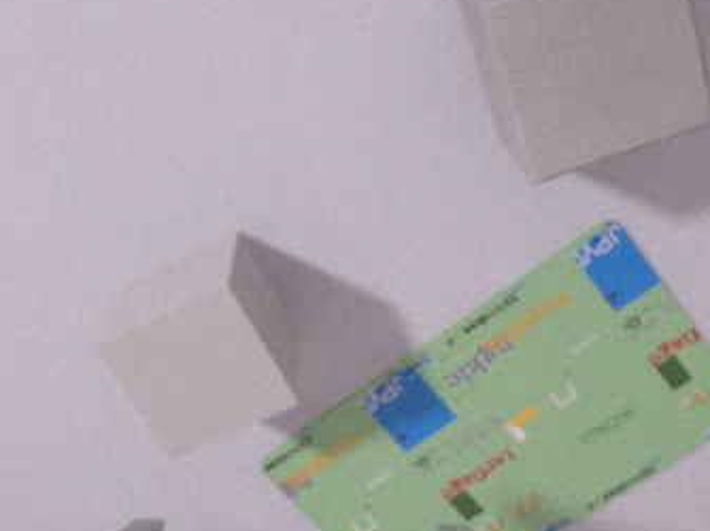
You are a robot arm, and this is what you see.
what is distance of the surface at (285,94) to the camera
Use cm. Looks like 16.6 centimeters.
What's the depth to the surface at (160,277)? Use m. It's 0.173 meters away.
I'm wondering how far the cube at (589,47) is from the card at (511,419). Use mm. approx 83 millimeters
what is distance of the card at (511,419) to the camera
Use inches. Somewhere near 7.6 inches.
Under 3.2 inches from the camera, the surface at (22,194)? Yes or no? No
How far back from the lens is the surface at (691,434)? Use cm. Around 19.6 centimeters.
